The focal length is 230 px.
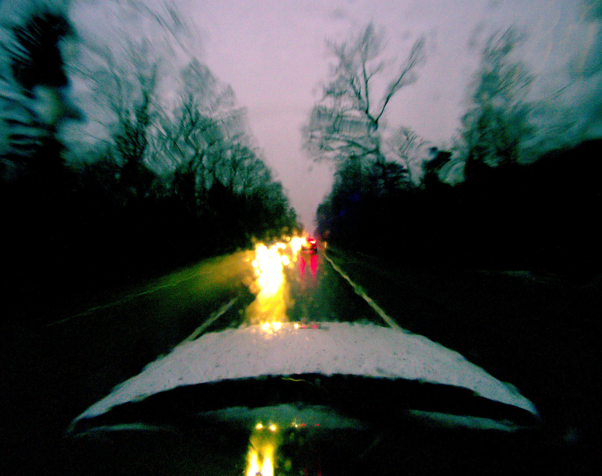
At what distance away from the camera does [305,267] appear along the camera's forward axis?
2144 centimetres

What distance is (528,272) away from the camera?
8.99m

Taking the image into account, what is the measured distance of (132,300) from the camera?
653 cm

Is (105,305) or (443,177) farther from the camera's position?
(443,177)

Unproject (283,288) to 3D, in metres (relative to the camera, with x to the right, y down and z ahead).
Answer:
(-0.65, 1.54, 6.79)

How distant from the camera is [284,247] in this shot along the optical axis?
23.5 meters

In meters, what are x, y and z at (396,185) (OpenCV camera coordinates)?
(9.27, -5.15, 23.00)

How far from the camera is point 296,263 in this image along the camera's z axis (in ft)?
70.9

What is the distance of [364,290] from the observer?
20.9 feet

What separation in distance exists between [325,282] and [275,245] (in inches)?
641

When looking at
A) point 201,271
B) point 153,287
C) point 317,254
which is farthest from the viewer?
point 317,254

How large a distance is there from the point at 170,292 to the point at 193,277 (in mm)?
3411

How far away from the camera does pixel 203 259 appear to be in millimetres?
21607

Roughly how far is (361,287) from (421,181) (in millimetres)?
14624

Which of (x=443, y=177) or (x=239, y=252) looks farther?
(x=239, y=252)

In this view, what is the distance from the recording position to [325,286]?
23.0ft

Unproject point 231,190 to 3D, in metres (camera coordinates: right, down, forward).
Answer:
(-12.94, -7.92, 39.52)

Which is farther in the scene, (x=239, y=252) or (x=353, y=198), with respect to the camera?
(x=239, y=252)

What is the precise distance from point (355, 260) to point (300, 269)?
23.8 ft

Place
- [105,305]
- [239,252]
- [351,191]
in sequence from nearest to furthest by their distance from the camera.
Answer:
[105,305], [351,191], [239,252]

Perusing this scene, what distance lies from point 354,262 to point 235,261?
27.6 feet

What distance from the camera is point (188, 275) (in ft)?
35.9

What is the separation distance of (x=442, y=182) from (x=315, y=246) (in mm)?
11459
